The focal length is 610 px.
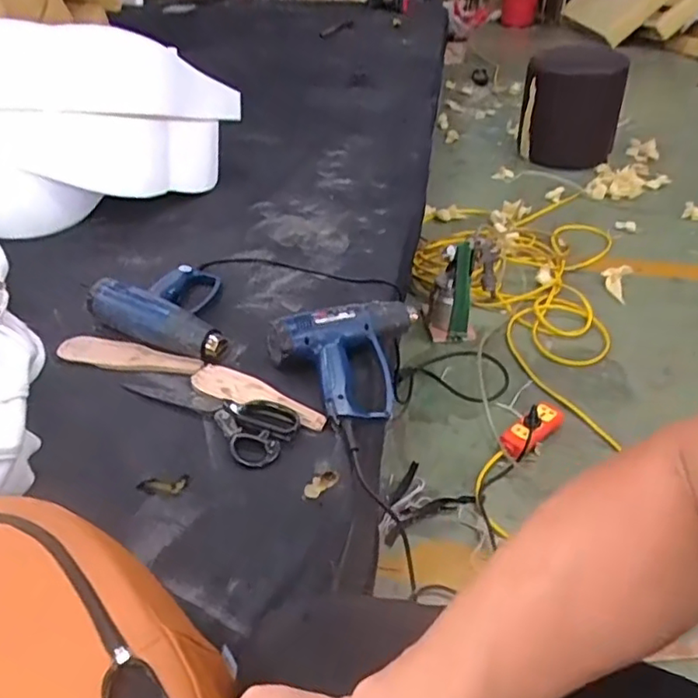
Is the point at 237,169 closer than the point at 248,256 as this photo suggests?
No

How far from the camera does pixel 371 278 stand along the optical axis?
1120 mm

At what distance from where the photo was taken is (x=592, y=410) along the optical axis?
4.654 feet

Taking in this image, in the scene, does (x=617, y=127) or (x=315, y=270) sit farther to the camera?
(x=617, y=127)

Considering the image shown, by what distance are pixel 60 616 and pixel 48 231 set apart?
1.041m

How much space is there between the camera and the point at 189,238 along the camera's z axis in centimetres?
143.5

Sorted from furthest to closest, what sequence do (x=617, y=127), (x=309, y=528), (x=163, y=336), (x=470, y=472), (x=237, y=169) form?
1. (x=617, y=127)
2. (x=237, y=169)
3. (x=470, y=472)
4. (x=163, y=336)
5. (x=309, y=528)

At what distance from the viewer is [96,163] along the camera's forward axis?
1.381m

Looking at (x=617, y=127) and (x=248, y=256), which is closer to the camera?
(x=248, y=256)

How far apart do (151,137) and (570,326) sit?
1110mm

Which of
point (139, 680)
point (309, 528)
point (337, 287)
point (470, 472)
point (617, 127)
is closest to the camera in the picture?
point (139, 680)

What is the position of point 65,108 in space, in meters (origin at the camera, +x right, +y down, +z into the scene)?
(-0.601, -0.510, 1.290)

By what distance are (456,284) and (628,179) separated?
3.597 feet

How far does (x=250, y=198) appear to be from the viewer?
59.95 inches

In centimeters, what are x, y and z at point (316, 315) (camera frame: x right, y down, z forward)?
(-4.8, -4.9, 90.5)

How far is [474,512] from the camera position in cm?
111.1

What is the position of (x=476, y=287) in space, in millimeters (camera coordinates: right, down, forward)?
(340, -164, 1617)

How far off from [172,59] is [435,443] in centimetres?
101.1

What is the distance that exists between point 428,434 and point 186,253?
694 mm

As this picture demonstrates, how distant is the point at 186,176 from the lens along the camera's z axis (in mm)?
1450

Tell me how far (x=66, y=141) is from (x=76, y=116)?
2.45 inches

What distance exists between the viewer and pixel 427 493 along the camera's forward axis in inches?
46.04

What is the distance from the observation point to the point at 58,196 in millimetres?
1282
